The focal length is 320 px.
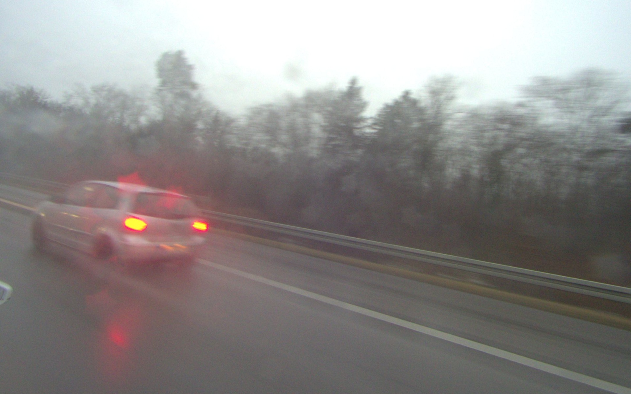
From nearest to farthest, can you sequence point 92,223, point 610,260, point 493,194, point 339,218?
point 92,223, point 610,260, point 339,218, point 493,194

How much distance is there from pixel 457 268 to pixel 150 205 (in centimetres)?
728

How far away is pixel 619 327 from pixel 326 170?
23.6 m

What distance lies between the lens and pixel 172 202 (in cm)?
455

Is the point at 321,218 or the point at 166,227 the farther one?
the point at 321,218

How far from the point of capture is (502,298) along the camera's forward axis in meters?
7.69

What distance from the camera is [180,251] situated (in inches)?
177

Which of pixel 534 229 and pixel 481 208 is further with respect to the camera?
pixel 481 208

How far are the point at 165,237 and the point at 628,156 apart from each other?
32740 mm

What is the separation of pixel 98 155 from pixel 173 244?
75.2 m

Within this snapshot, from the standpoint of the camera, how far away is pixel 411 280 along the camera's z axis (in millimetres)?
8645

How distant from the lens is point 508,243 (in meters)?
11.4

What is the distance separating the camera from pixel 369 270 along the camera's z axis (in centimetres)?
912

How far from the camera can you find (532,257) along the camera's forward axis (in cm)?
1083

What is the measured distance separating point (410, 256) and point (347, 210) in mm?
6097

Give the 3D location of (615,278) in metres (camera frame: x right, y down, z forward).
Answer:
(9.33, 2.17, 10.13)

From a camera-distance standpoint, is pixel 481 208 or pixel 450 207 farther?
pixel 450 207

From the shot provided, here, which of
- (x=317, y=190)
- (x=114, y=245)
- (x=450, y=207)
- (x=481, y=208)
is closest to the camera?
(x=114, y=245)

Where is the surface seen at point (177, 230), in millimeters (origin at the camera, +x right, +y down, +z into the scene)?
(-1944, 334, 4517)

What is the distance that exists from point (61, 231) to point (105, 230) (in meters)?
1.26

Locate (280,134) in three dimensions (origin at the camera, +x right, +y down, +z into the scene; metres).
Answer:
(-4.20, -7.95, 37.53)

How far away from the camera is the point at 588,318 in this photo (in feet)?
22.1

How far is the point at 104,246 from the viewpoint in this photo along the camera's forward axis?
492cm
